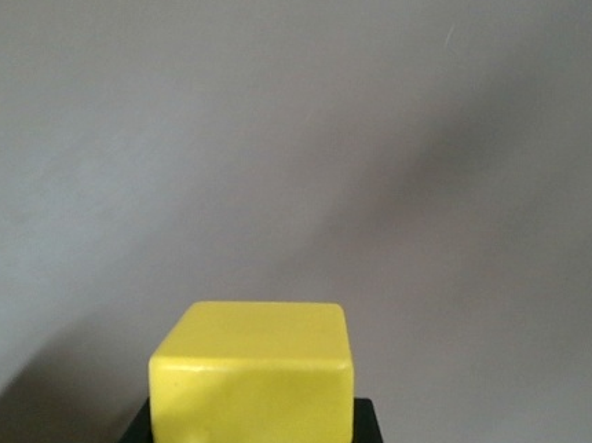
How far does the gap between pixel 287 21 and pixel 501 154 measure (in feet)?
0.692

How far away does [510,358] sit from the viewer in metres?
0.488

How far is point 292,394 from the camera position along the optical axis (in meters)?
0.130

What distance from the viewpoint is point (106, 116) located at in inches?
16.84

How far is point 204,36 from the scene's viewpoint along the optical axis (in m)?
0.423

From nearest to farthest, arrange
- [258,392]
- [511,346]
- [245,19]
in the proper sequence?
[258,392] → [245,19] → [511,346]

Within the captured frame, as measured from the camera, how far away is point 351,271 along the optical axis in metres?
0.463

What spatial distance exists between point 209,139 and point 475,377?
0.322m

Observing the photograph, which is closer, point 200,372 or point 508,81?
point 200,372

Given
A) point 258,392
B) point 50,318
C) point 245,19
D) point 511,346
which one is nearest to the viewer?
point 258,392

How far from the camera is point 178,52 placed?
1.389ft

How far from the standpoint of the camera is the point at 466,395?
1.612 feet

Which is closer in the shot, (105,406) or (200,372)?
(200,372)

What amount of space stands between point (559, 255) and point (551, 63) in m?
0.166

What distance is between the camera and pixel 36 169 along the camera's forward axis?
431 mm

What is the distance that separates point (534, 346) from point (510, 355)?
25mm

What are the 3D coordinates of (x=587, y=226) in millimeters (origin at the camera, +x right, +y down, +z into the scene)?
(259, 4, 470)

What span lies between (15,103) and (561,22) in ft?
1.463

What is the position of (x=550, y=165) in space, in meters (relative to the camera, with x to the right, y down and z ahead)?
(0.219, -0.048, 0.459)

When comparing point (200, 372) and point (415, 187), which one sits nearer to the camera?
point (200, 372)

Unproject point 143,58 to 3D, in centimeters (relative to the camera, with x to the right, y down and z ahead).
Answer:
(-12.0, -12.9, 42.3)

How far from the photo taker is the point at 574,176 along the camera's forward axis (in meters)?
0.462

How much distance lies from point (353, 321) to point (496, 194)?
166 mm
